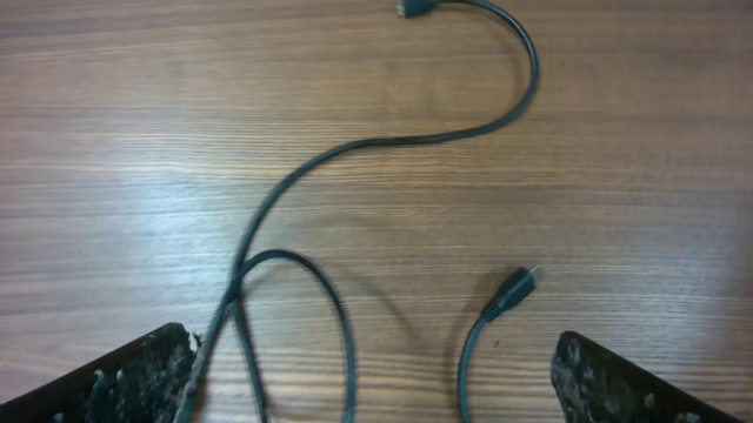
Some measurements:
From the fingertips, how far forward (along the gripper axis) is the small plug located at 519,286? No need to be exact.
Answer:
Estimated 13 cm.
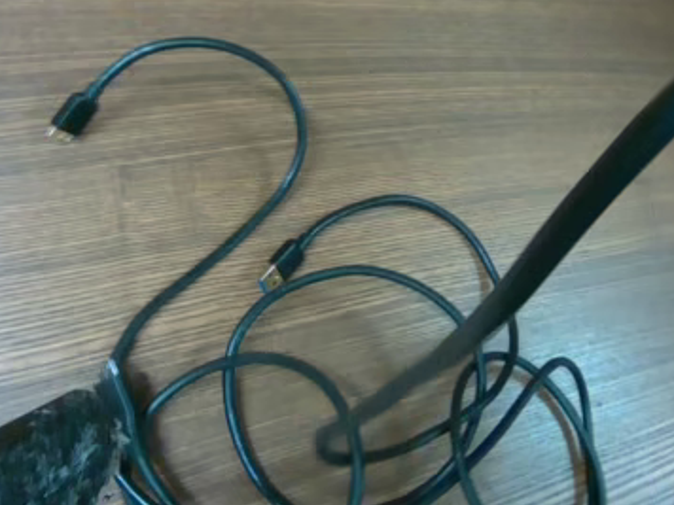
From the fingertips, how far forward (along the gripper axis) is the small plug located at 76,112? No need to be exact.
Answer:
Estimated 24 cm.
